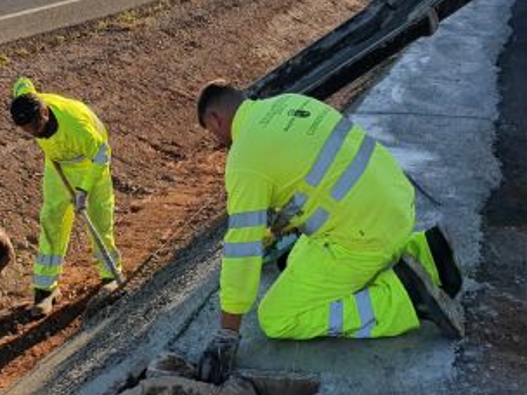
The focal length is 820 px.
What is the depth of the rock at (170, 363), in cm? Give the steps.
Opposite edges: (146, 366), (196, 369)
True span ≈ 19.1 cm
Apparent span = √((196 − 146)² + (369 − 366)²) = 50 px
Depth = focal length × true span / apparent span = 820 × 19.1 / 50 = 313.2 cm
